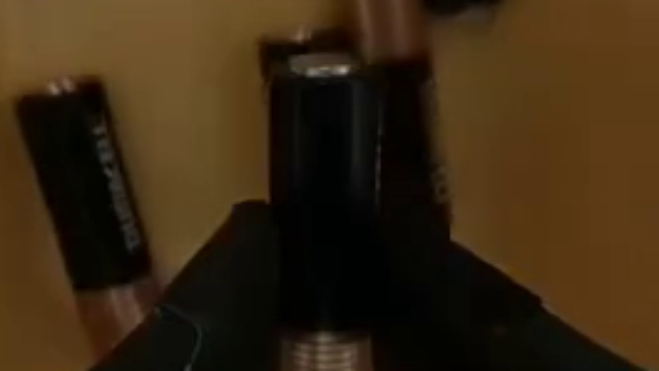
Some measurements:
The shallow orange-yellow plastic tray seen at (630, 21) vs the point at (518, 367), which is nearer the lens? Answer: The point at (518, 367).
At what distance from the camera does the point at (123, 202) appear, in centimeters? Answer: About 13.1 centimeters.
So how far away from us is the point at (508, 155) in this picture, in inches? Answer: About 5.7 inches.
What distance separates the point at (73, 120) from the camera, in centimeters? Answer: About 12.5 centimeters.
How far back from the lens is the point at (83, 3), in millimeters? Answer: About 128 millimeters.
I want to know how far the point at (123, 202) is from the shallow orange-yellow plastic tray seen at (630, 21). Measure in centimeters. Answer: About 8.2 centimeters.
